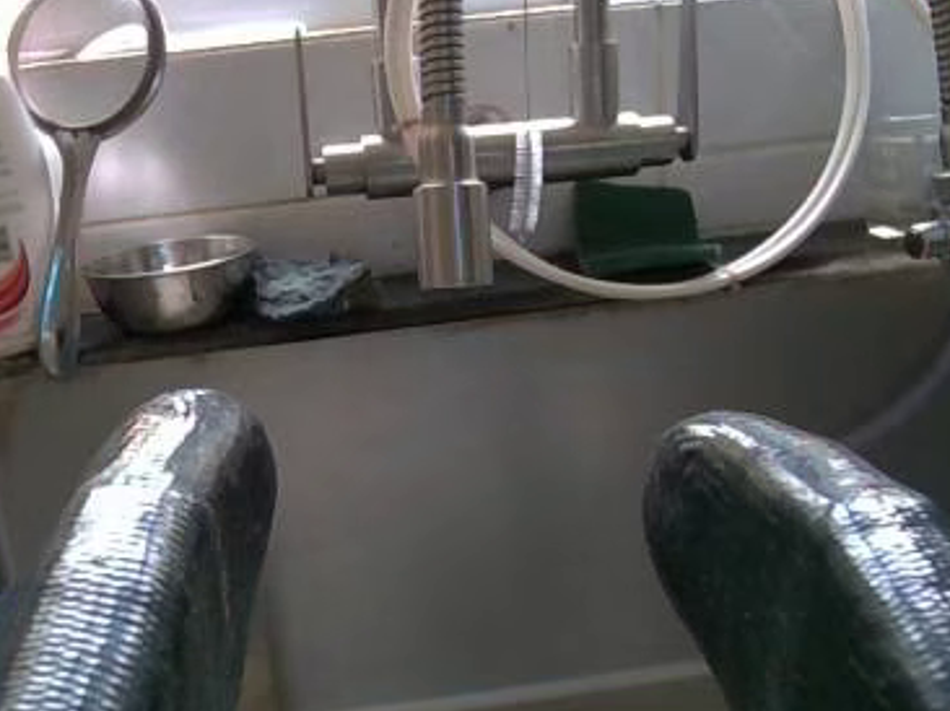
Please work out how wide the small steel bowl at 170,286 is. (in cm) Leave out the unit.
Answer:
7.4
